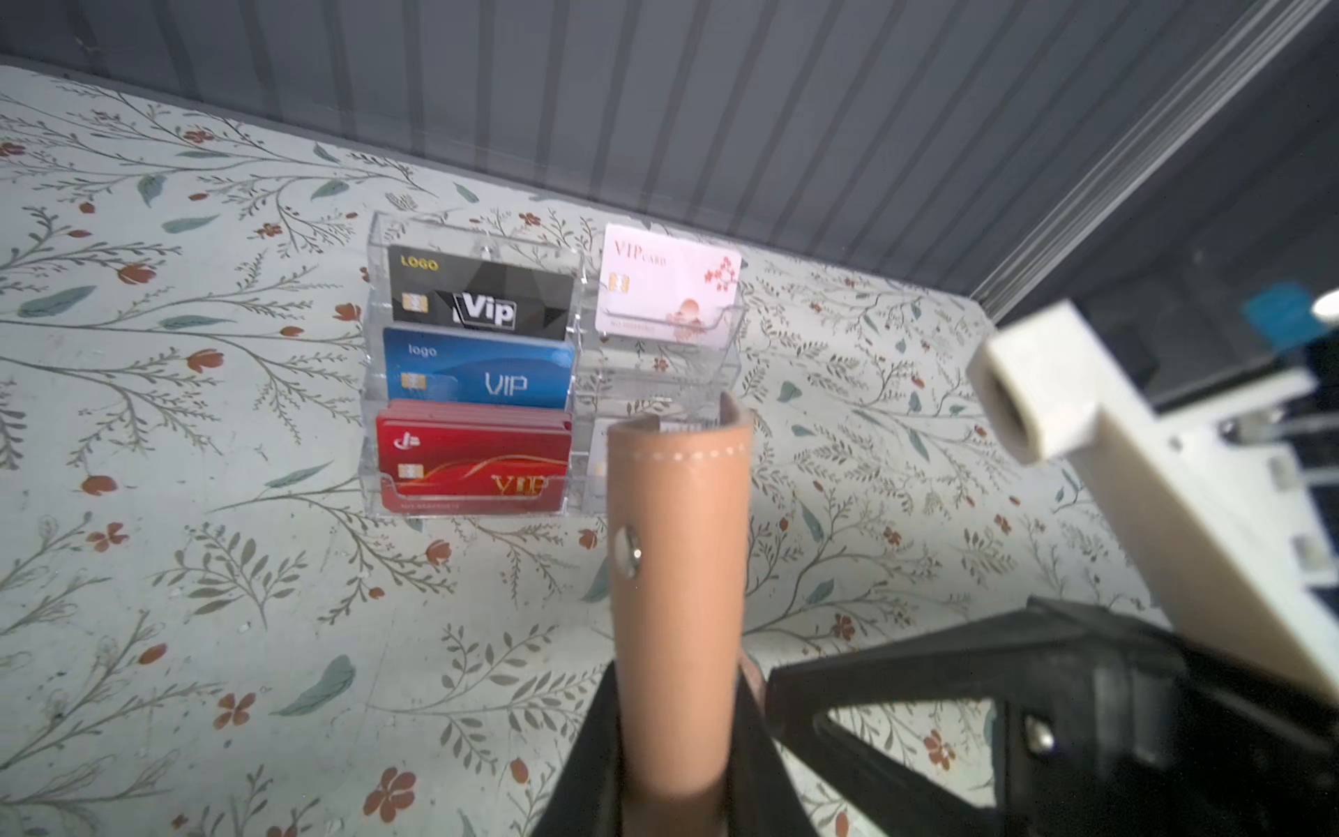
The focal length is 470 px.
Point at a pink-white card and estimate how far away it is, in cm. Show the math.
Pixel: (667, 280)
Opposite edges: (601, 277), (736, 296)
Size in pixels = sqrt((736 - 601)^2 + (296 - 277)^2) = 136 px
Real size: about 8.5 cm
Distance = focal length * real size / size in pixels = 470 * 8.5 / 136 = 29.4 cm
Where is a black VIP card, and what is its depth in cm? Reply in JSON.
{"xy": [457, 291], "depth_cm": 23.7}
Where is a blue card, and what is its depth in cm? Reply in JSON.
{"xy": [439, 367], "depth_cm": 23.4}
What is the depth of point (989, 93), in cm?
48.9
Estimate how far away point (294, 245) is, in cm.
32.2
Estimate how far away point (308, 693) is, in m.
0.194
